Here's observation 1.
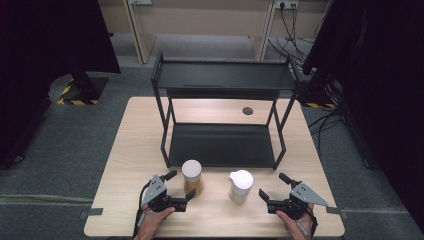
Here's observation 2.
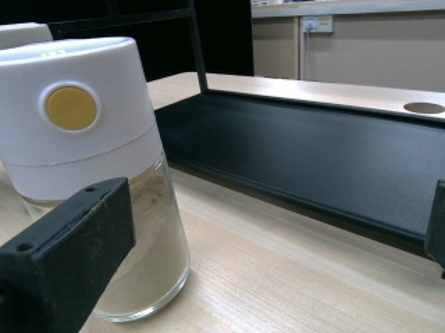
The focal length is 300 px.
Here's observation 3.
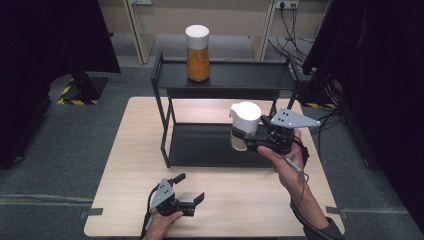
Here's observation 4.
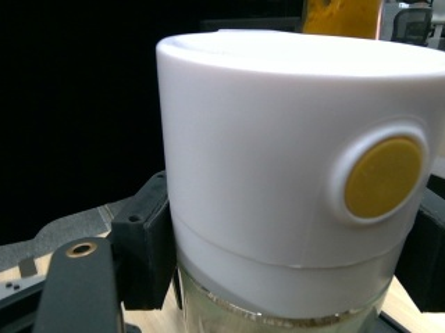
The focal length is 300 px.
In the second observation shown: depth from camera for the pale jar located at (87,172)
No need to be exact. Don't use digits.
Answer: Thirteen centimetres
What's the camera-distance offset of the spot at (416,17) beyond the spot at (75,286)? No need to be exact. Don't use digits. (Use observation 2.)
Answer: One hundred thirteen centimetres
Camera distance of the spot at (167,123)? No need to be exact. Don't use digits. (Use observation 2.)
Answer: Forty-three centimetres
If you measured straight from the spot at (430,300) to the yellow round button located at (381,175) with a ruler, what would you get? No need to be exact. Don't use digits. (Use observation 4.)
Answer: Five centimetres
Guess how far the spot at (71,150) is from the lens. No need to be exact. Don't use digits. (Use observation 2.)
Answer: Twelve centimetres
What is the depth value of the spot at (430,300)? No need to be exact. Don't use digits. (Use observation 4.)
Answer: Seven centimetres
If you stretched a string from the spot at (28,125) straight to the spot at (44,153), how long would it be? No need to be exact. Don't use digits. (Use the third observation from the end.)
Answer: One centimetre
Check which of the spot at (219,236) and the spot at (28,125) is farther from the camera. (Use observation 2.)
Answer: The spot at (219,236)
